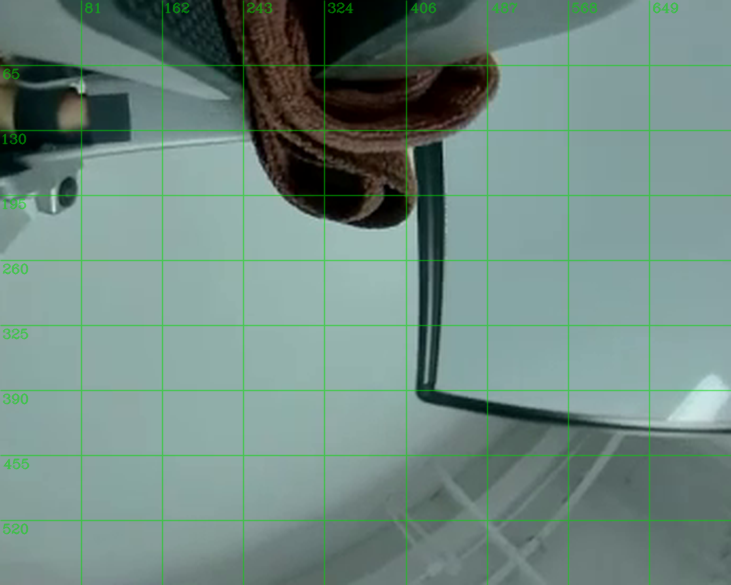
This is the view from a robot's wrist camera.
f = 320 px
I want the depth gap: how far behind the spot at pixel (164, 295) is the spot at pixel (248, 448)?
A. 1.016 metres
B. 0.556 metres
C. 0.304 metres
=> C
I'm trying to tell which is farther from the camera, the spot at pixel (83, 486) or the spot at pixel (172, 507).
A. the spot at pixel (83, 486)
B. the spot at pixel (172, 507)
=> B
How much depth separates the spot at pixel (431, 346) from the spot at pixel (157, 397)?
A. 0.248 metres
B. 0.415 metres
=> A
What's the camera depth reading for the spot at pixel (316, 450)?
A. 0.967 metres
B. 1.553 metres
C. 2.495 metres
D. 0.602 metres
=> A
